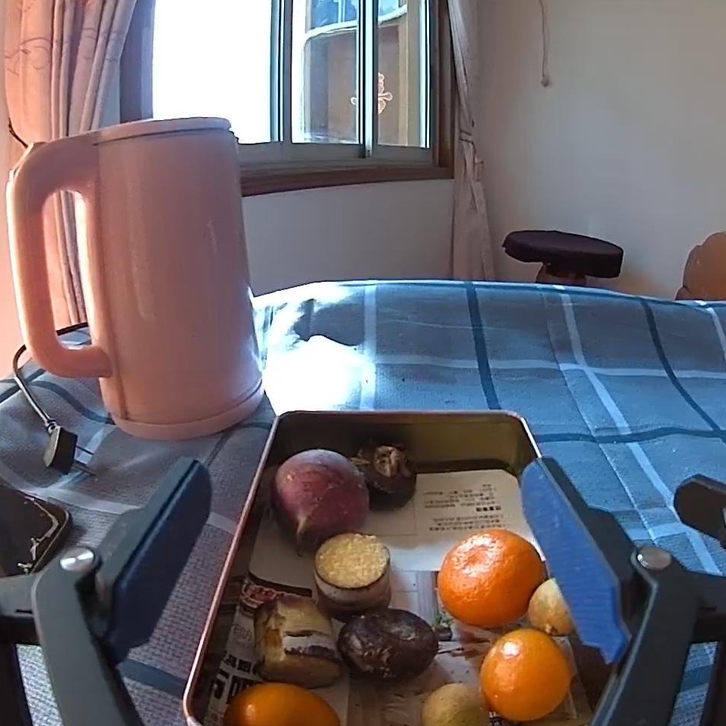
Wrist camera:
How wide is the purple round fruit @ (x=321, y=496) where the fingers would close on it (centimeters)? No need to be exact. A gripper closing on the purple round fruit @ (x=321, y=496) needs an opening of about 5 centimeters.
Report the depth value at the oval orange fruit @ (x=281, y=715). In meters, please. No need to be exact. From the viewpoint of this photo, the oval orange fruit @ (x=281, y=715) is 0.11 meters away.
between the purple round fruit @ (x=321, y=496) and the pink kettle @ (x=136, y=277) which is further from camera Of the pair the purple round fruit @ (x=321, y=496) and the pink kettle @ (x=136, y=277), the one farther out is the pink kettle.
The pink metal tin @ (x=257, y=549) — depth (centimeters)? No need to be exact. The distance between the lens and the pink metal tin @ (x=257, y=549) is 21 centimeters.
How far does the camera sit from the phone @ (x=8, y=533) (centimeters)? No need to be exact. The z-distance from the camera to the phone @ (x=8, y=533) is 19 centimeters.
